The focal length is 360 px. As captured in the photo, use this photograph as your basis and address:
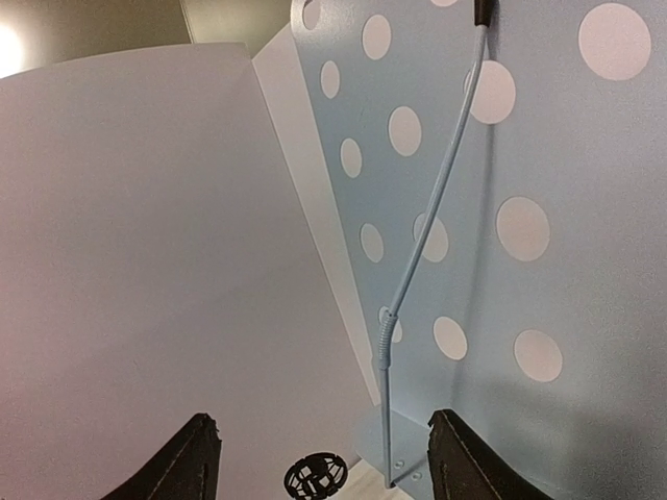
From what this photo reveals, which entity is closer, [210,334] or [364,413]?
[210,334]

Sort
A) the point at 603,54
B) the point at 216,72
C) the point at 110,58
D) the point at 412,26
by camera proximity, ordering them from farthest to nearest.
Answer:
the point at 216,72 > the point at 110,58 > the point at 412,26 > the point at 603,54

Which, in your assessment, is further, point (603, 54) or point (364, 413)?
point (364, 413)

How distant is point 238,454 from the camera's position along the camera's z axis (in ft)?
1.86

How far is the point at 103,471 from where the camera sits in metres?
0.42

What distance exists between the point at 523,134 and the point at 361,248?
4.10 inches

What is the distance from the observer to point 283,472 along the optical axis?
61.6 centimetres

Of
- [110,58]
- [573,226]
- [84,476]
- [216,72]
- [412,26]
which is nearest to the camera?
[573,226]

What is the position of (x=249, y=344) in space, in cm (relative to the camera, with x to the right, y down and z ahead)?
(-13.7, 16.7, 61.4)

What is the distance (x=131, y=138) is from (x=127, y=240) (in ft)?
0.56

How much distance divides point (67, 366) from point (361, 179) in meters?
0.52

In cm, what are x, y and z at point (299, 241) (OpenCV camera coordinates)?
(-5.3, -1.9, 70.6)

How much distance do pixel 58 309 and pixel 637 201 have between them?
0.60m

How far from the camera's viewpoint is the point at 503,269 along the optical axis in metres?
0.11

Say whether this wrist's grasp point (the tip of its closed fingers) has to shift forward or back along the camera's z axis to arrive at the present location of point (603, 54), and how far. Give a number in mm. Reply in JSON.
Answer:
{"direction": "back", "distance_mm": 32}

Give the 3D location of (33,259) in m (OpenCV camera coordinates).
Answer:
(-0.430, 0.014, 0.406)

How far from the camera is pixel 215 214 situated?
601mm

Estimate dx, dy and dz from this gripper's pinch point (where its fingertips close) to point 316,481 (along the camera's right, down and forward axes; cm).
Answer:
(-1.4, 28.5, 35.6)

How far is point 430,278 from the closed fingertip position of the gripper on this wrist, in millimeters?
74

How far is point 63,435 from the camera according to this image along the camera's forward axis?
39.2 centimetres

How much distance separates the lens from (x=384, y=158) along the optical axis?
14.6cm

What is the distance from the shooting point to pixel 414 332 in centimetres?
15.6

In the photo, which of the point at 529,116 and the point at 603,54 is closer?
the point at 603,54

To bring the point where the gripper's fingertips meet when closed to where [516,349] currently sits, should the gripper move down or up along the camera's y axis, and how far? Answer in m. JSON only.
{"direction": "up", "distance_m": 0.018}

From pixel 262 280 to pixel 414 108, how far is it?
55.5 centimetres

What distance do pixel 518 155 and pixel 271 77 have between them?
0.67m

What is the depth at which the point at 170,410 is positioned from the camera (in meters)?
0.51
